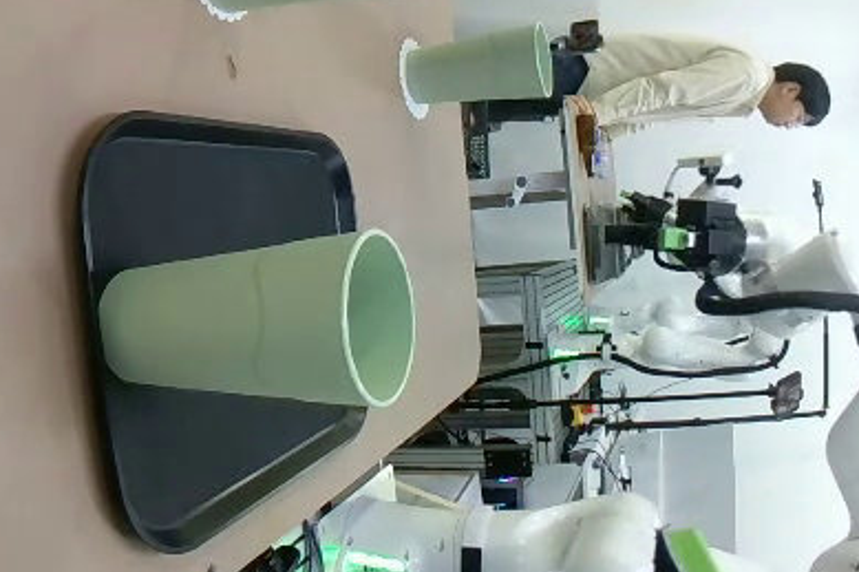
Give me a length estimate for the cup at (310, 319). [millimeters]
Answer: about 170 millimetres
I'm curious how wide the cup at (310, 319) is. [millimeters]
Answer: about 70 millimetres
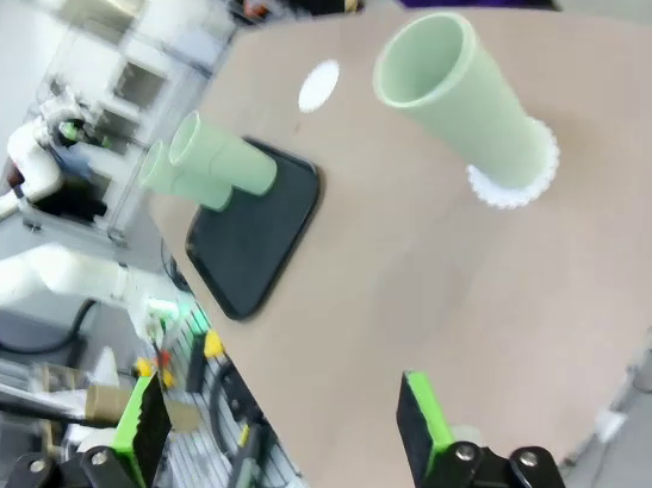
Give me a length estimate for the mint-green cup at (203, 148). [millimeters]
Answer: about 178 millimetres
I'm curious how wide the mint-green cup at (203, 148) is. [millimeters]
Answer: about 71 millimetres
